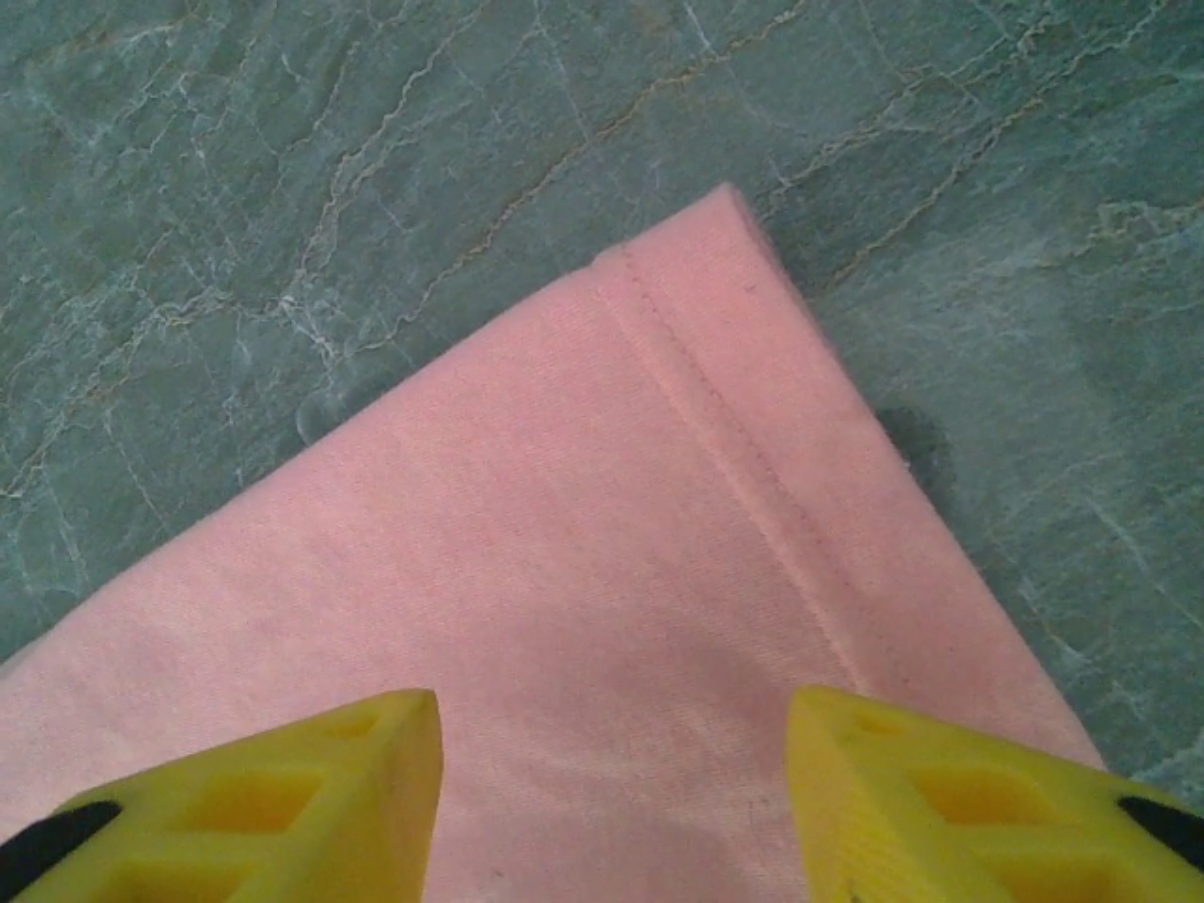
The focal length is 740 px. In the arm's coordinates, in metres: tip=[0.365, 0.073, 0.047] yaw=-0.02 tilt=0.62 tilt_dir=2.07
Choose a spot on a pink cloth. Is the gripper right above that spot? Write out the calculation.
Pink cloth: pixel (633, 518)
Where the gripper would land: (666, 675)
Gap right in the image ≈ -0.004 m
Gap up in the image ≈ 0.026 m
Image right, in the arm's axes = (cos(yaw), sin(yaw)) = (cos(-0.02), sin(-0.02)) = (1.000, -0.020)
Image up, in the arm's axes = (-sin(yaw), cos(yaw)) = (0.020, 1.000)
Move = gap right * image right + gap up * image up = -0.004 * (1.000, -0.020) + 0.026 * (0.020, 1.000) = (-0.003, 0.026) m
Target = tip + move = (0.365, 0.073) + (-0.003, 0.026) = (0.362, 0.099) m
Distance to move = sqrt((-0.003)^2 + 0.026^2) = 0.026 m
Lined up (within 0.02 m)? 0.026 >= 0.02, so no
